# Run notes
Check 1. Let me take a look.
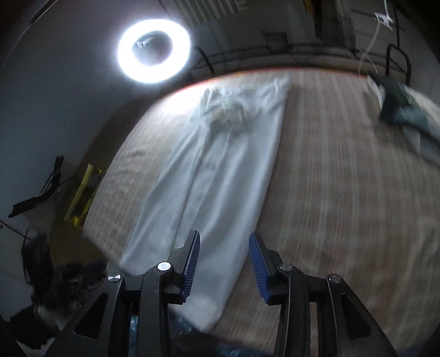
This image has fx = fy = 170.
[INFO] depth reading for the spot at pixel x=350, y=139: 21 cm.
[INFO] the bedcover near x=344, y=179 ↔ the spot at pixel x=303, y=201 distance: 7 cm.
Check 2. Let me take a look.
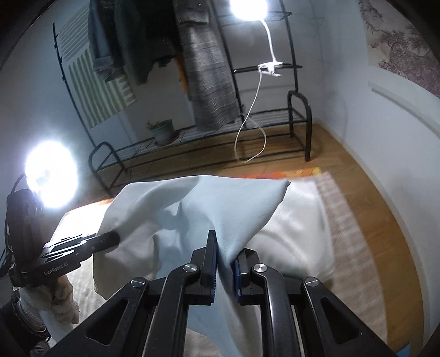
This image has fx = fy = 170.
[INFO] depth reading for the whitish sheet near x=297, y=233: 23 cm.
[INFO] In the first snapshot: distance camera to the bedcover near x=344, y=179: 19 cm.
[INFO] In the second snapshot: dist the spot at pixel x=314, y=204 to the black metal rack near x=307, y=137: 68 cm.
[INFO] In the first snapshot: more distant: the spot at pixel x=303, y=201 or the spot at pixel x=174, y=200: The spot at pixel x=174, y=200.
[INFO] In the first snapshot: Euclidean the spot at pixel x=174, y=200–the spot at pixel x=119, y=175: 28 cm.
